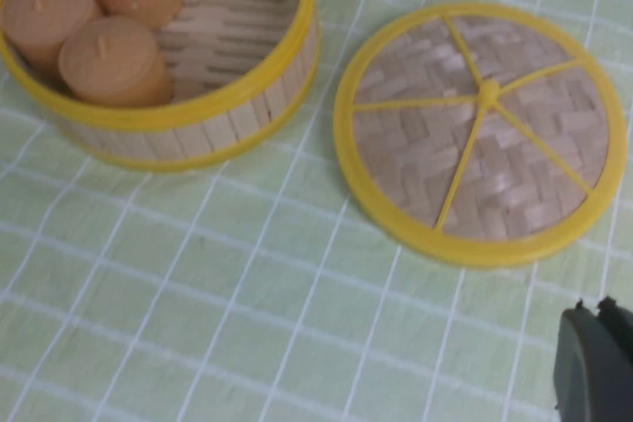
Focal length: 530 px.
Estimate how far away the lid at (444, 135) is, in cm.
40.0
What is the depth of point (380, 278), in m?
0.378
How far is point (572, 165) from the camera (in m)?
0.391
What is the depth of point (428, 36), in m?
0.432
